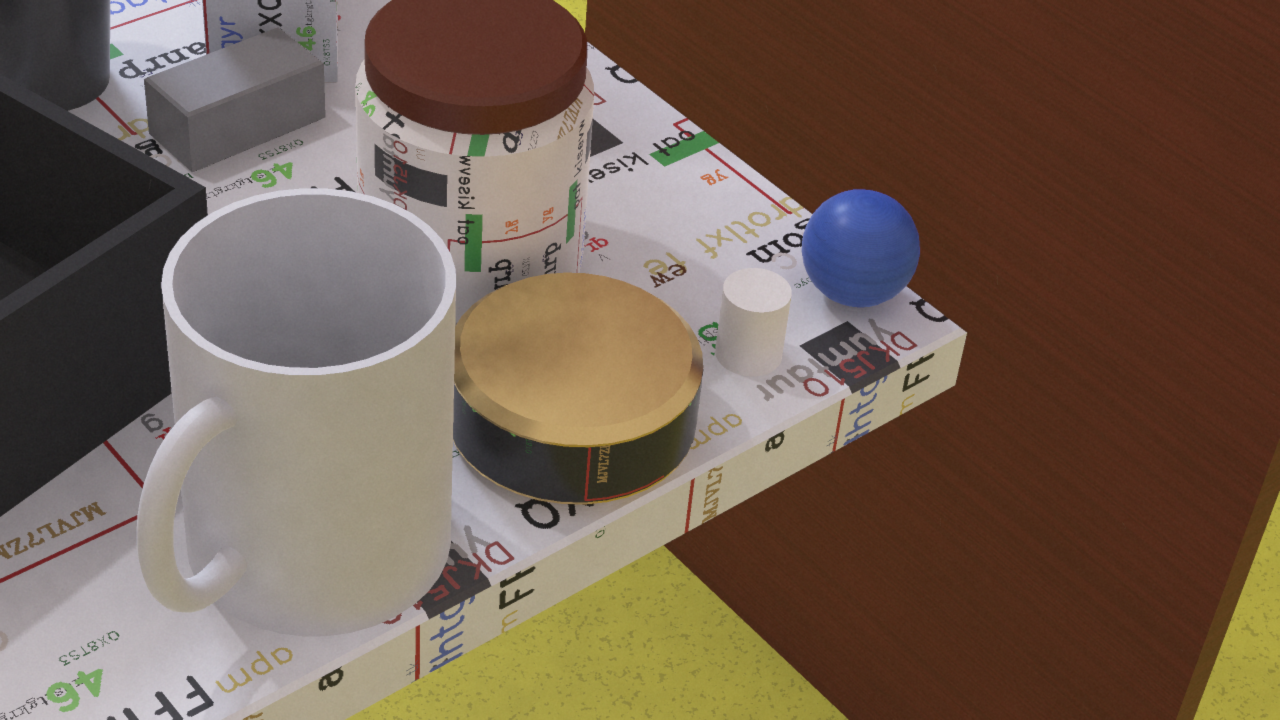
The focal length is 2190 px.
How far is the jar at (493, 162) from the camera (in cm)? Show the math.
Physical size: about 8.0 cm
Endpoints: (357, 162), (589, 162)
Size in pixels = 589 - 357 = 232 px
Distance = focal length * physical size / size in pixels = 2190 * 8.0 / 232 = 75.5 cm
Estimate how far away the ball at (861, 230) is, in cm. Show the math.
Physical size: about 4.2 cm
Endpoints: (861, 189), (861, 306)
Size in pixels = 306 - 189 = 117 px
Distance = focal length * physical size / size in pixels = 2190 * 4.2 / 117 = 78.6 cm
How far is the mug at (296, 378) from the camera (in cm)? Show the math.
Physical size: about 13.5 cm
Endpoints: (290, 634), (302, 188)
Size in pixels = sqrt((302 - 290)^2 + (634 - 188)^2) = 446 px
Distance = focal length * physical size / size in pixels = 2190 * 13.5 / 446 = 66.3 cm
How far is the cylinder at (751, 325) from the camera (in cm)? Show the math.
Physical size: about 3.8 cm
Endpoints: (745, 375), (760, 268)
Size in pixels = sqrt((760 - 745)^2 + (375 - 268)^2) = 108 px
Distance = focal length * physical size / size in pixels = 2190 * 3.8 / 108 = 77.1 cm
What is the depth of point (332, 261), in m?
0.676
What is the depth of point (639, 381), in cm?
71.5
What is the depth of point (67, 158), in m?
0.738
